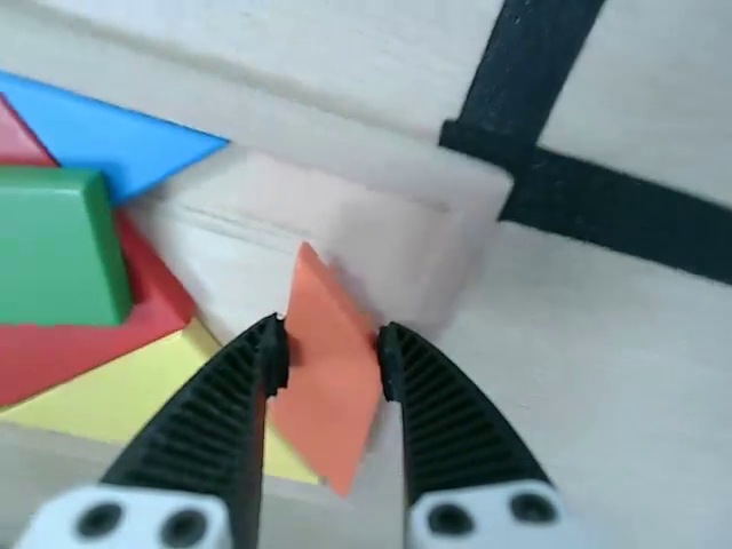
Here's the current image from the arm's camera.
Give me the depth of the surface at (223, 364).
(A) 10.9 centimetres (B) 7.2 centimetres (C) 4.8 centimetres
A
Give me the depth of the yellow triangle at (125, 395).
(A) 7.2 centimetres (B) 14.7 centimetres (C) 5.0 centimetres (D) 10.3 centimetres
B
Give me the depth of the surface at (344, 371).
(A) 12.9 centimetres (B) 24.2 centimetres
A
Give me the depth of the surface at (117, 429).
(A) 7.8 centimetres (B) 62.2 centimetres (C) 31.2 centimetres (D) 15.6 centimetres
D
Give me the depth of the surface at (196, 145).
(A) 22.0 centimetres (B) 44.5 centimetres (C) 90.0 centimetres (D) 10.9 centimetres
D
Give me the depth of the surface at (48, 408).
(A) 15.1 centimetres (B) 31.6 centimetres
A
